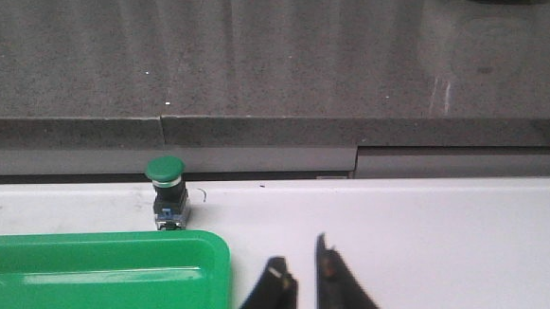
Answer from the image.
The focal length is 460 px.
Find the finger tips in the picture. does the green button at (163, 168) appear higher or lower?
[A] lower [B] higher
B
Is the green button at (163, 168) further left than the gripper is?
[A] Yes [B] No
A
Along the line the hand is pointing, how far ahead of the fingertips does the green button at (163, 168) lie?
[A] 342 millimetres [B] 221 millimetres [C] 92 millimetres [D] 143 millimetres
A
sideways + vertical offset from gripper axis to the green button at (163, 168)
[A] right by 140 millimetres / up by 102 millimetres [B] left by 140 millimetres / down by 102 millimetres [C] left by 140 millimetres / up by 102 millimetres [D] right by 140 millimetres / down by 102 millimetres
B
